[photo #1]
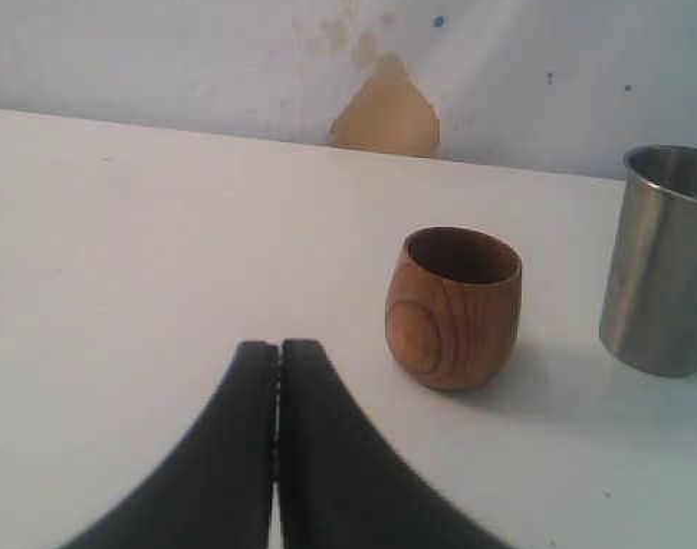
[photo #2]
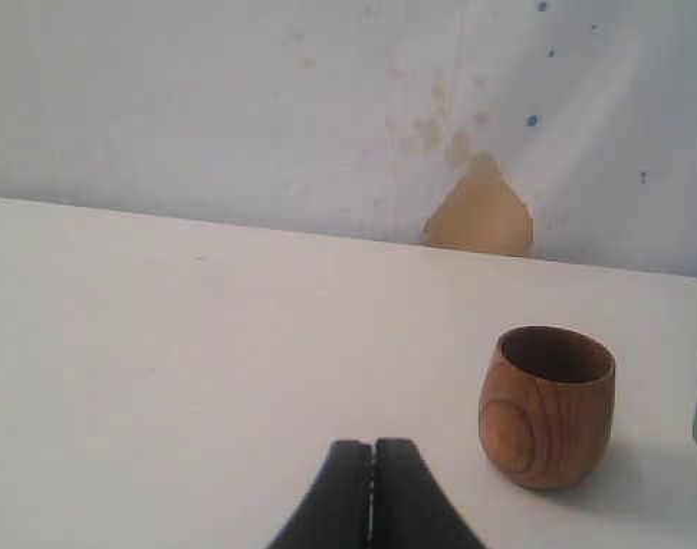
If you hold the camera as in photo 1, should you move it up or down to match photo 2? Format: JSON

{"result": "up"}

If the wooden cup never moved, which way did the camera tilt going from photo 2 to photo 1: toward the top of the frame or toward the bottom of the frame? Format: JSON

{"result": "toward the bottom of the frame"}

